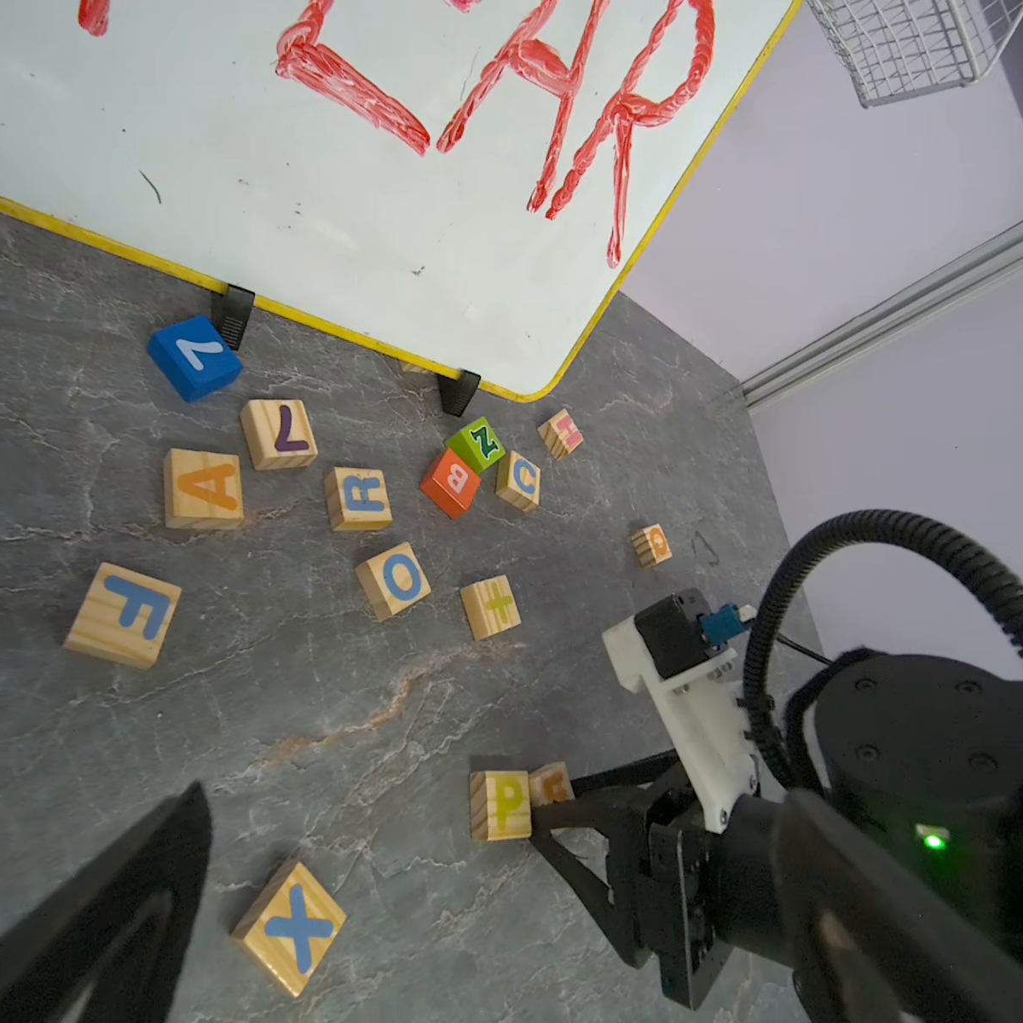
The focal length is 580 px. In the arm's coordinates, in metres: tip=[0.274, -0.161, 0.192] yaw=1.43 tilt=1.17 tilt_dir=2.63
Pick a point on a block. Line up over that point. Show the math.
Block: pixel (129, 605)
Spot straight below the gripper: (152, 864)
Offset right in the picture ≈ -0.037 m
Offset up in the picture ≈ 0.080 m
Picture right, in the arm's axes = (cos(yaw), sin(yaw)) = (cos(1.43), sin(1.43)) = (0.140, 0.990)
Picture up, in the arm's axes = (-sin(yaw), cos(yaw)) = (-0.990, 0.140)
Move = offset right × picture right + offset up × picture up = -0.037 × (0.140, 0.990) + 0.080 × (-0.990, 0.140) = (-0.084, -0.025) m
Target = tip + move = (0.274, -0.161) + (-0.084, -0.025) = (0.190, -0.186) m
Length of the move = √((-0.084)² + (-0.025)²) = 0.088 m
Already lined up (within 0.02 m)? 0.088 ≥ 0.02, so no
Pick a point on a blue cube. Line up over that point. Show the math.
Blue cube: pixel (191, 353)
Spot straight below the gripper: (152, 864)
Offset right in the picture ≈ -0.045 m, after correcting for the viewing angle (in raw pixels, the point is right of the landing spot)
Offset up in the picture ≈ 0.198 m
Picture right, in the arm's axes = (cos(yaw), sin(yaw)) = (cos(1.43), sin(1.43)) = (0.140, 0.990)
Picture up, in the arm's axes = (-sin(yaw), cos(yaw)) = (-0.990, 0.140)
Move = offset right × picture right + offset up × picture up = -0.045 × (0.140, 0.990) + 0.198 × (-0.990, 0.140) = (-0.202, -0.017) m
Target = tip + move = (0.274, -0.161) + (-0.202, -0.017) = (0.072, -0.178) m
Length of the move = √((-0.202)² + (-0.017)²) = 0.203 m
Already lined up (within 0.02 m)? 0.203 ≥ 0.02, so no
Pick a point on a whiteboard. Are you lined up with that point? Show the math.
Whiteboard: pixel (220, 140)
Spot straight below the gripper: (152, 864)
Offset right in the picture ≈ -0.068 m, after correcting for the viewing angle (in raw pixels, the point is right of the landing spot)
Offset up in the picture ≈ 0.259 m
Picture right, in the arm's axes = (cos(yaw), sin(yaw)) = (cos(1.43), sin(1.43)) = (0.140, 0.990)
Picture up, in the arm's axes = (-sin(yaw), cos(yaw)) = (-0.990, 0.140)
Move = offset right × picture right + offset up × picture up = -0.068 × (0.140, 0.990) + 0.259 × (-0.990, 0.140) = (-0.266, -0.031) m
Target = tip + move = (0.274, -0.161) + (-0.266, -0.031) = (0.008, -0.192) m
Length of the move = √((-0.266)² + (-0.031)²) = 0.268 m
Lined up (within 0.02 m)? 0.268 ≥ 0.02, so no
